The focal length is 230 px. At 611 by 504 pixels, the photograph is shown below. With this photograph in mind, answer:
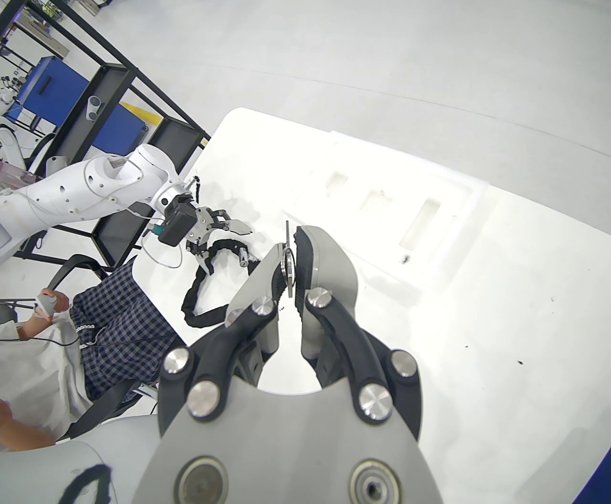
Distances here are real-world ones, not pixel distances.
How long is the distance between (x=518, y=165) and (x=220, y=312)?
1252 mm

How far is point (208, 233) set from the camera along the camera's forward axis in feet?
1.520

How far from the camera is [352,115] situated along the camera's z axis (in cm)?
126.7

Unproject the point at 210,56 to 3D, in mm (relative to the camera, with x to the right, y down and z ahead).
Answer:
(-841, -1757, 2029)

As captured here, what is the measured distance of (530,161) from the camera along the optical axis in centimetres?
87.4

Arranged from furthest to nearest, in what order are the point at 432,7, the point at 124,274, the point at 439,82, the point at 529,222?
the point at 432,7 > the point at 439,82 > the point at 124,274 > the point at 529,222

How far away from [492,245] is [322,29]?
1.983 metres

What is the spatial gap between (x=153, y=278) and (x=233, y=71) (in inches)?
75.75

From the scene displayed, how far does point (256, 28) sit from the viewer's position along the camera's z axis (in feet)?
6.178

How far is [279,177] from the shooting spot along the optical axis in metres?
0.548

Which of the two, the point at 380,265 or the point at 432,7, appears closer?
the point at 380,265

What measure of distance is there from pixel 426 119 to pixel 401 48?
0.557 m

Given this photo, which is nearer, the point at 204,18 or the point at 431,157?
the point at 431,157

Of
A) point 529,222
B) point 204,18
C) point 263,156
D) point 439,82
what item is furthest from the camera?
point 204,18

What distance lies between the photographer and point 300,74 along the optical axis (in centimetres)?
151.7

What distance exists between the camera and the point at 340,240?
16.81 inches

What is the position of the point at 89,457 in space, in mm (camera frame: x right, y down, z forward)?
(-317, 321, 299)

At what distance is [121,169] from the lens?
411 mm

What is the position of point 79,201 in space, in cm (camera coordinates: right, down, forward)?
(-39.5, -7.7, 38.5)

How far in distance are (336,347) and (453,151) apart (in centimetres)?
125.1

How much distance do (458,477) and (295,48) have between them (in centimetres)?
223.2

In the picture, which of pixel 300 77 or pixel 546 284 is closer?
pixel 546 284

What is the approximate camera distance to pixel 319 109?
137.0 cm
